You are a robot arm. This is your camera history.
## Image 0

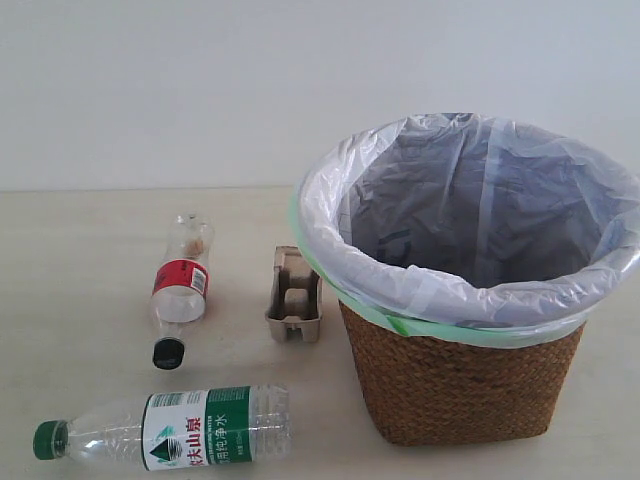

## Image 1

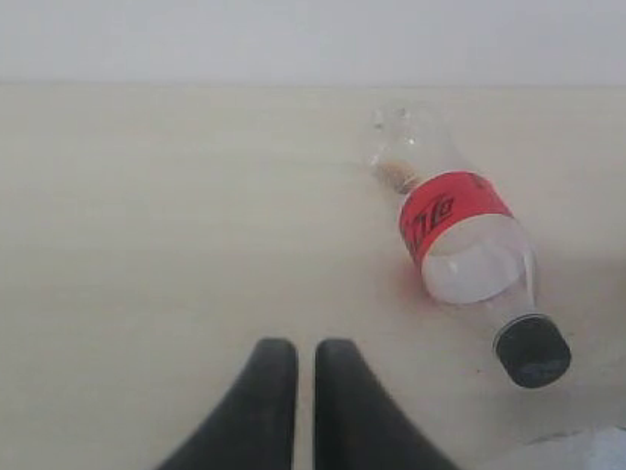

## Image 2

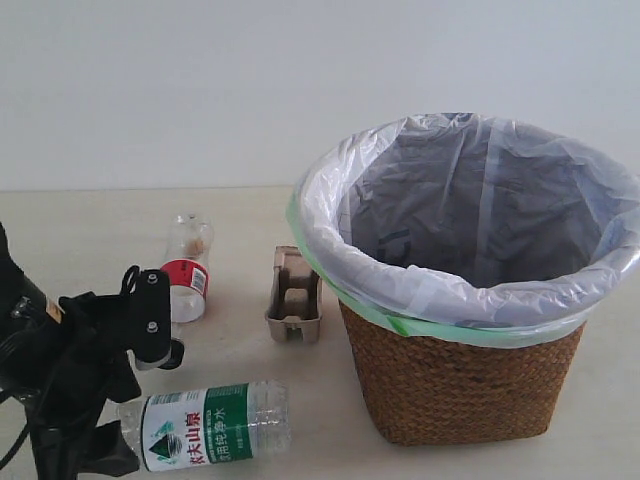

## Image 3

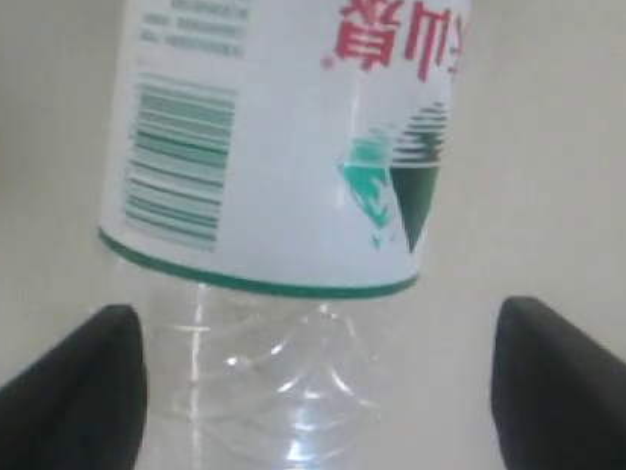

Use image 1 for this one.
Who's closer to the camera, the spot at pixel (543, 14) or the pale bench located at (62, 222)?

The pale bench located at (62, 222)

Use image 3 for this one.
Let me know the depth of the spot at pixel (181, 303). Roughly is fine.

194 mm

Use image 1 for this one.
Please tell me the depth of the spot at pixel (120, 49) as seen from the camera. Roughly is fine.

642 mm

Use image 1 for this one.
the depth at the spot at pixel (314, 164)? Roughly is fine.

564 mm

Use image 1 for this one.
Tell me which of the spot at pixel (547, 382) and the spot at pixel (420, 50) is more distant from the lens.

The spot at pixel (420, 50)

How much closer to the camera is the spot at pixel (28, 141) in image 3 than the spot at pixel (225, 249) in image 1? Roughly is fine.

280 mm

